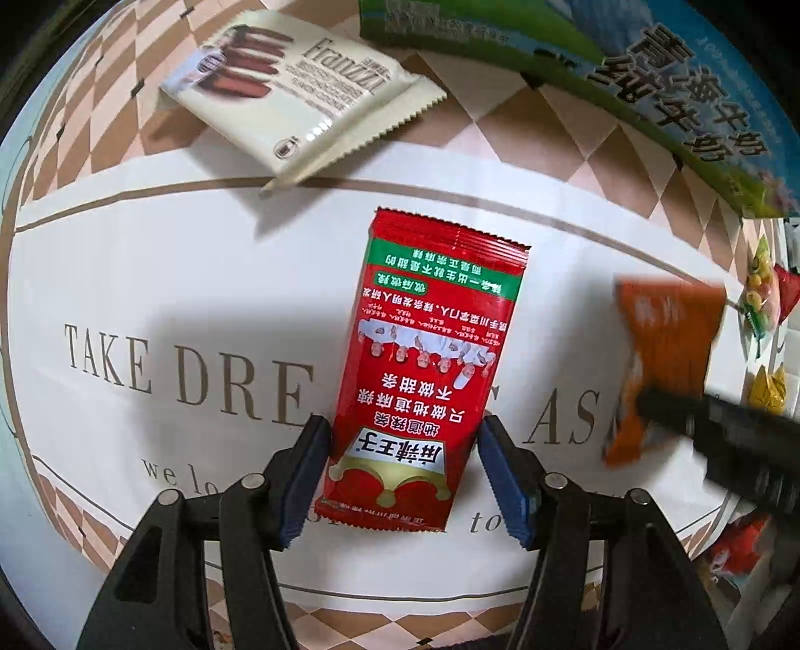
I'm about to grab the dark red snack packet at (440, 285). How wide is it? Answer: around 0.051m
